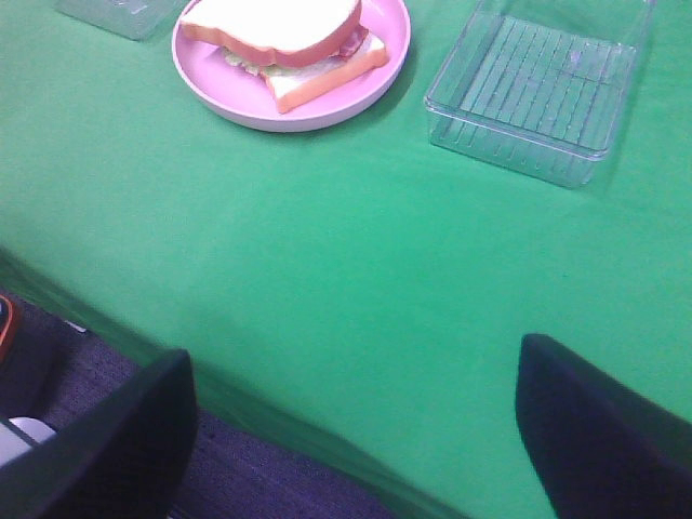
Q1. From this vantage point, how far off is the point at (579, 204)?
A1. Somewhere near 397 mm.

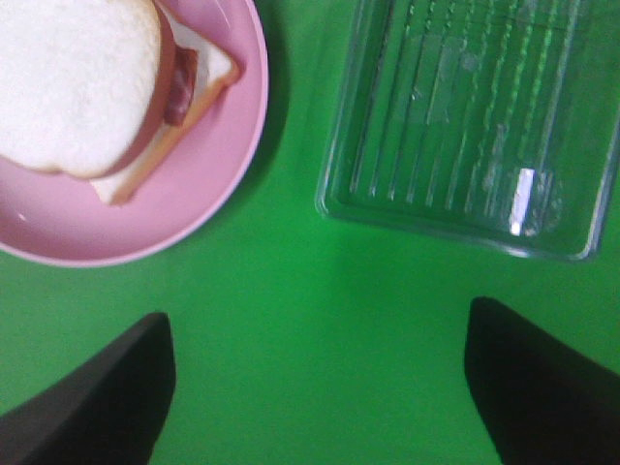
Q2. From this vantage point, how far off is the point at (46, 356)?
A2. Somewhere near 302 mm.

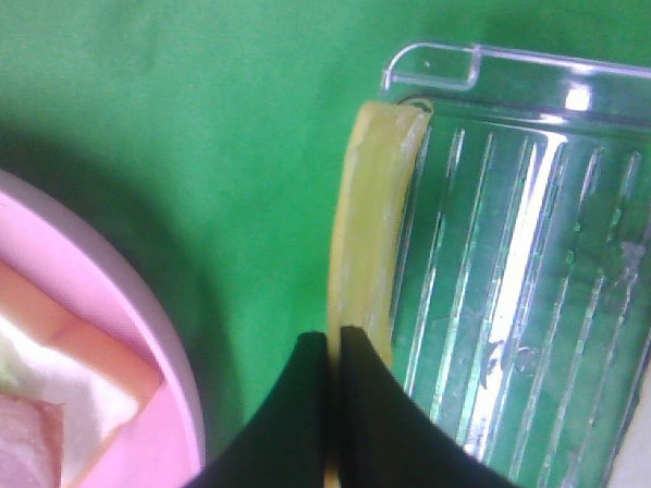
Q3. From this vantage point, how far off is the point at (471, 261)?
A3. Somewhere near 190 mm.

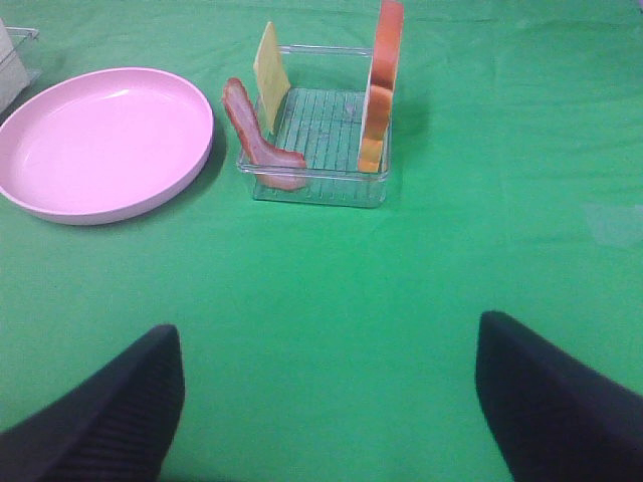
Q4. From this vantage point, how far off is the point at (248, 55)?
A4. Somewhere near 603 mm.

